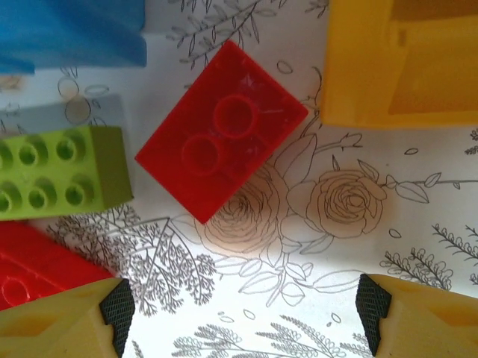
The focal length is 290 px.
<question>wondering how long the overturned red brick is
I need it in metres. Answer in JSON.</question>
<answer>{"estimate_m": 0.049}</answer>
<question>Which is farther from the spot the photo was taken from, the overturned red brick or the blue bin @ (71, 30)? Answer in JSON.</question>
<answer>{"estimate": "overturned red brick"}</answer>
<question>Grasp planning: width of the overturned red brick in metres? Answer in JSON.</question>
<answer>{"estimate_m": 0.033}</answer>
<question>distance from camera to the yellow bin @ (403, 60) in metres? Answer in JSON.</question>
<answer>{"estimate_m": 0.060}</answer>
